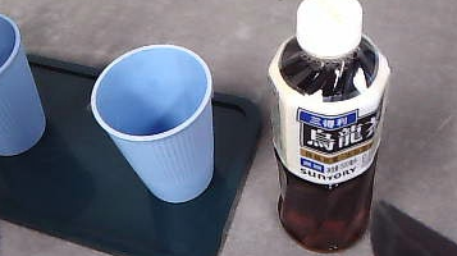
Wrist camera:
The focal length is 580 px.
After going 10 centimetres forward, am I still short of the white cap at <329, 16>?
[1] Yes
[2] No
1
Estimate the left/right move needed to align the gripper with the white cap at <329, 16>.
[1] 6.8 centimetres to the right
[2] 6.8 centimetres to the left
1
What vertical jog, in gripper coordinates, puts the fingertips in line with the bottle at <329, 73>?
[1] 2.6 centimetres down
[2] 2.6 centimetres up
1
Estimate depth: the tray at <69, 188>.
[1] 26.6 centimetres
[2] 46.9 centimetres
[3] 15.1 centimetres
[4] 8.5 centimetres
2
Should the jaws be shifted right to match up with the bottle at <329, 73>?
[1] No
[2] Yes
2
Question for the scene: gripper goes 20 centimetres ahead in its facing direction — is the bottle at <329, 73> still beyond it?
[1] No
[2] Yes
1
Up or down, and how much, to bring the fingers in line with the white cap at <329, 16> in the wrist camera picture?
0.3 centimetres up
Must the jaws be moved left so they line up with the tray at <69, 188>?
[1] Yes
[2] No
1
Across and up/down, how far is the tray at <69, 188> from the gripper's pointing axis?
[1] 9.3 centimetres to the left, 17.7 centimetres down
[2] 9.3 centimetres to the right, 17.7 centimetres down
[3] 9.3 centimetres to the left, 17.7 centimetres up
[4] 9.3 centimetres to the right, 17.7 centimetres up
1
